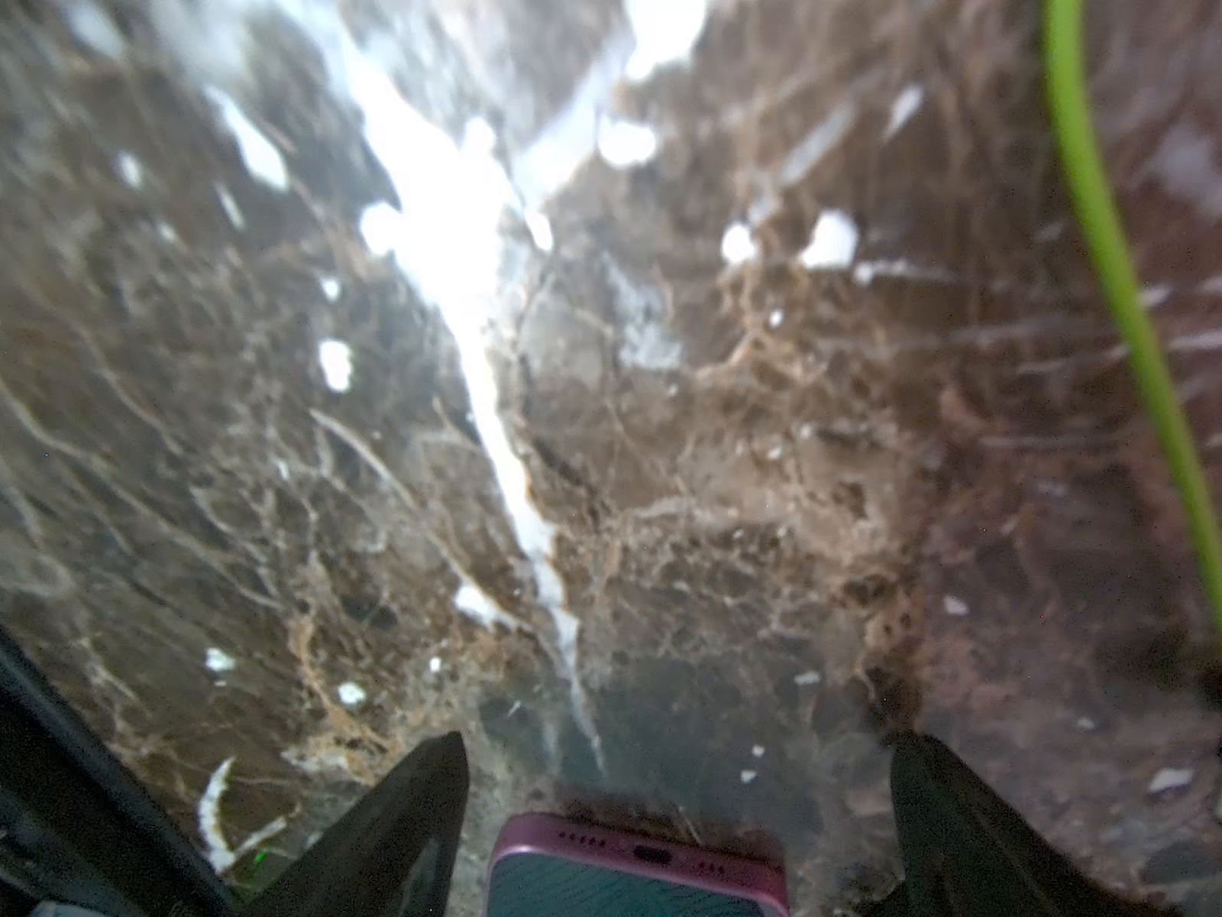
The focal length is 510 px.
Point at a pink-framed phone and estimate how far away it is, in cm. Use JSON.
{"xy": [605, 848], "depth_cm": 11.6}
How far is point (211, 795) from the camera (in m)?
0.126
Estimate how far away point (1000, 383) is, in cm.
6.5
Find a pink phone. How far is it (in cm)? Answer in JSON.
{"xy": [564, 867], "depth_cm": 11.5}
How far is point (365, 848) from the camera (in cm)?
6.7
